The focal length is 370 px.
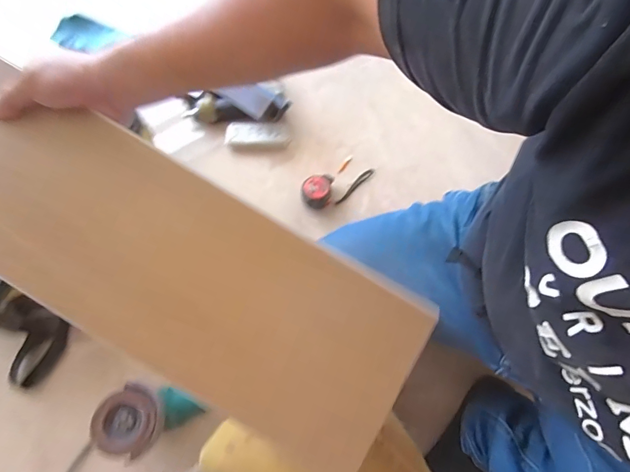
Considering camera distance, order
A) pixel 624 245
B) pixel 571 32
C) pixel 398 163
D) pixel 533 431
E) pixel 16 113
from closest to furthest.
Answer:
pixel 571 32 → pixel 624 245 → pixel 16 113 → pixel 533 431 → pixel 398 163

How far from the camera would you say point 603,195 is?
167 mm

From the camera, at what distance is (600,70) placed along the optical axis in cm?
14.3

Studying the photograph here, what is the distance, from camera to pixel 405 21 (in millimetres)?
245

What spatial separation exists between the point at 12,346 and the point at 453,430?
82.6cm

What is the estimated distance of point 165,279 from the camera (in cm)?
35.7

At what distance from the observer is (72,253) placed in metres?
0.358

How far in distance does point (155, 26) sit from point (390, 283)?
58.94 inches

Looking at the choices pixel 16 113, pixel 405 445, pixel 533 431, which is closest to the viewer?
pixel 16 113

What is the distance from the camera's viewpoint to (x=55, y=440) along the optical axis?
2.066 ft

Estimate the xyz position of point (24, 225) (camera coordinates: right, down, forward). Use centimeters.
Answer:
(-28.0, -1.0, 35.9)

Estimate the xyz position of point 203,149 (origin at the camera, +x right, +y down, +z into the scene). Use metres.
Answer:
(-0.259, -0.200, 0.864)

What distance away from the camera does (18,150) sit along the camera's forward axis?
37.1cm

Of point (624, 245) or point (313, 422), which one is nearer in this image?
point (624, 245)

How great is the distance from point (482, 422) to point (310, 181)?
52.6 centimetres

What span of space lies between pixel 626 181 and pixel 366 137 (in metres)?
0.738

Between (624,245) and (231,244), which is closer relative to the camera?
(624,245)

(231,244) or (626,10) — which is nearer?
(626,10)

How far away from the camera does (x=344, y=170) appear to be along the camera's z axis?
33.77 inches

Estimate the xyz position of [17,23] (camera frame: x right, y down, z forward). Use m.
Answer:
(-1.167, -0.832, 1.461)

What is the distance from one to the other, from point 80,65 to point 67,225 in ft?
0.490

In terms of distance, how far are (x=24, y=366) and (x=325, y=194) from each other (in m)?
0.638

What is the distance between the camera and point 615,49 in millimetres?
137
